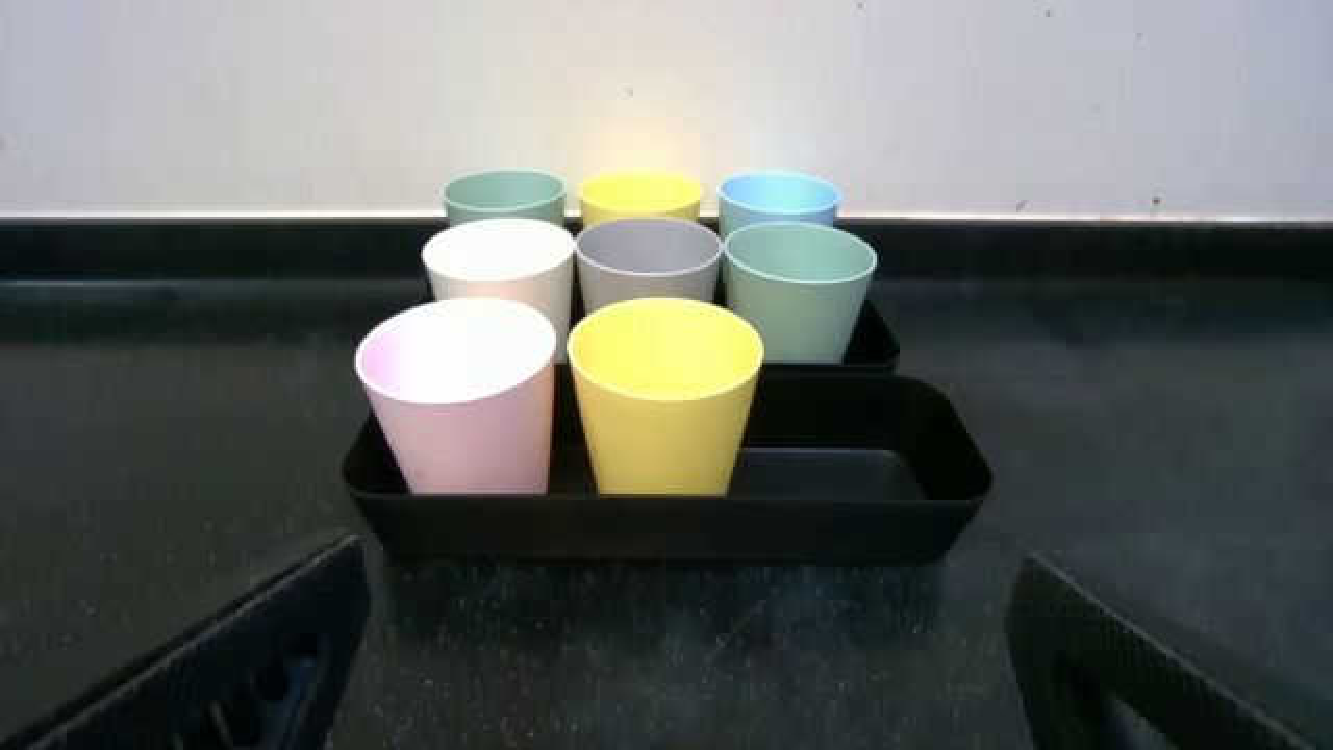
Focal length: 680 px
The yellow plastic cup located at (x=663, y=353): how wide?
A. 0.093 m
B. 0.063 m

B

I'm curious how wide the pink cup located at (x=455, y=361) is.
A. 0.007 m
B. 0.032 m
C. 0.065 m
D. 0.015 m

C

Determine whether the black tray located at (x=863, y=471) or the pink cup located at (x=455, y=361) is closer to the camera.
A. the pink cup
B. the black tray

A

